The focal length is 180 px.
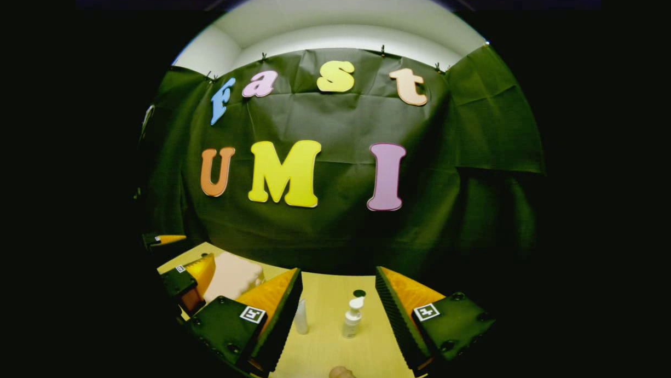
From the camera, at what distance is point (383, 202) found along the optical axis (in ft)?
2.479

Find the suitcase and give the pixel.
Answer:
[231, 277]

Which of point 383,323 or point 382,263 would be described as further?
point 382,263

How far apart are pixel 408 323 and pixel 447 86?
124.6 centimetres

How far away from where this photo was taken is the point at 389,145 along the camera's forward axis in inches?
29.65

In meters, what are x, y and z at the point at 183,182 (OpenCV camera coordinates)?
(-1.013, -0.088, 0.879)

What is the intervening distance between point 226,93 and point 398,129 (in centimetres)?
107.9

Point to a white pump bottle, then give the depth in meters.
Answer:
(352, 318), 0.338 meters

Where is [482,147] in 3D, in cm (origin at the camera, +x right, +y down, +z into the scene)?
(76.0, -27.5, 68.3)

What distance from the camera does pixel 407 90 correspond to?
0.767 metres

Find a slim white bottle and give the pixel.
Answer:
(301, 316)

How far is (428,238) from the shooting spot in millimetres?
774

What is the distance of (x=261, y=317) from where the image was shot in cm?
6.0

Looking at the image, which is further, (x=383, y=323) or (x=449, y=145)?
(x=449, y=145)

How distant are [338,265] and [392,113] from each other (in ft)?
2.829

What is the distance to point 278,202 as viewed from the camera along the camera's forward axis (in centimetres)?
80.0

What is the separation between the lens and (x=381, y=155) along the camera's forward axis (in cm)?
75.5

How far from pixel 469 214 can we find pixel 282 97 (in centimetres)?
120.7

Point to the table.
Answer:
[327,354]

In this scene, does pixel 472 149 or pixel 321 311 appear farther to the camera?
pixel 472 149

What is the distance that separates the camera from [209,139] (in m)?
0.878
